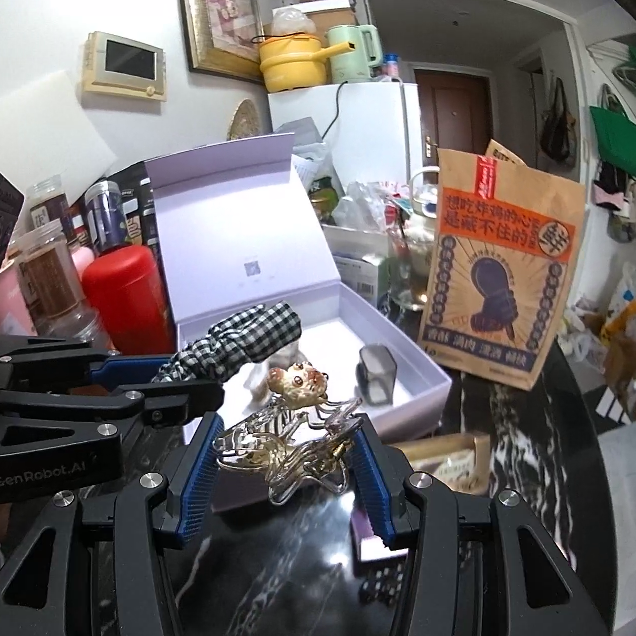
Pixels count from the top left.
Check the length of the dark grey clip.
6.2 centimetres
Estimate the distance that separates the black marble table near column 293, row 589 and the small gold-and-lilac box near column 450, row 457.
14.6 centimetres
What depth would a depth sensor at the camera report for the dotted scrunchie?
14.9 centimetres
